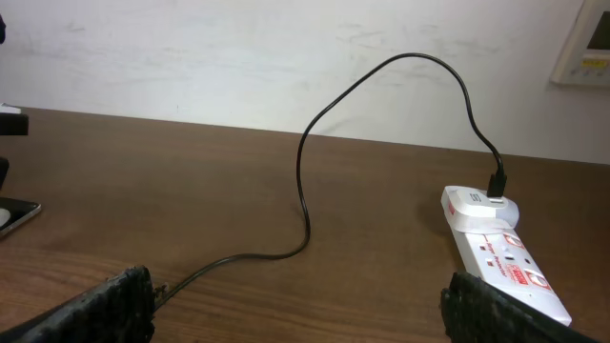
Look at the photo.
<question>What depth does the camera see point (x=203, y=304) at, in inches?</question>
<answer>11.0 inches</answer>
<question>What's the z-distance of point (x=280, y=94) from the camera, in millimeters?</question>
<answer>602 millimeters</answer>
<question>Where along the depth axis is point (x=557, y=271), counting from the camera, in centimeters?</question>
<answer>33.5 centimeters</answer>
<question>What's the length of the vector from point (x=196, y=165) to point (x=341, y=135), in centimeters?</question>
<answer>28.6 centimeters</answer>
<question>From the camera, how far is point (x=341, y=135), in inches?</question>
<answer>24.6 inches</answer>
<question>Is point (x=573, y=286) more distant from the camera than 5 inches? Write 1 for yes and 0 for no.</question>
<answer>1</answer>
